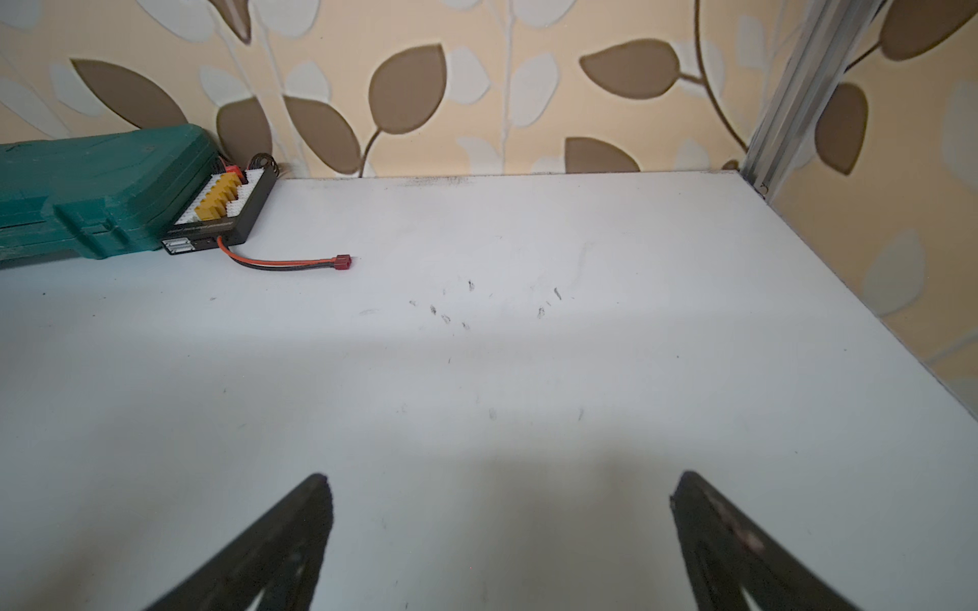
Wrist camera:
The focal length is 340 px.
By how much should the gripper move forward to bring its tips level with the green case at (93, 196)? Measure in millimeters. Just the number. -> 246
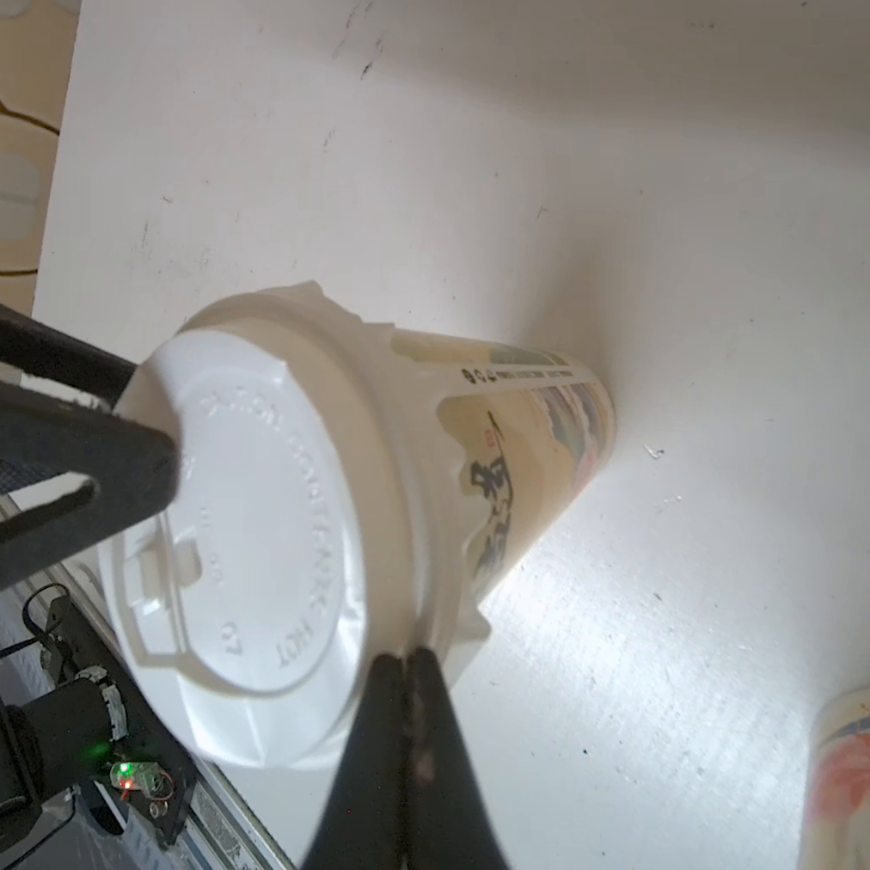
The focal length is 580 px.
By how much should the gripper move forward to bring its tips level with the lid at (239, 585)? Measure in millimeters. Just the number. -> 25
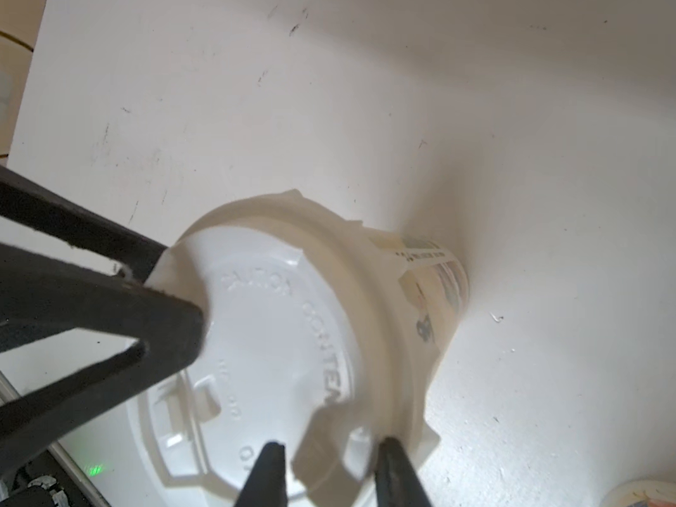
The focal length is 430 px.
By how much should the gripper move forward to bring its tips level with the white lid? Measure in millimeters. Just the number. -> 19
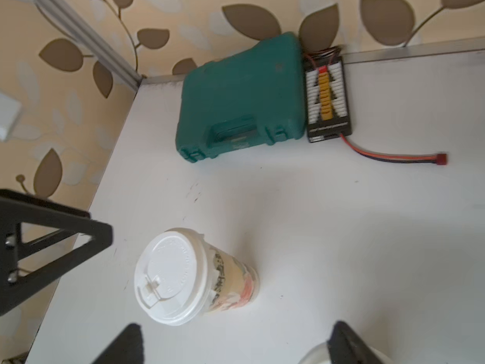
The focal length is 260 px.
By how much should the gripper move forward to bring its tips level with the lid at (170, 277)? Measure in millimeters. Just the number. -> 141
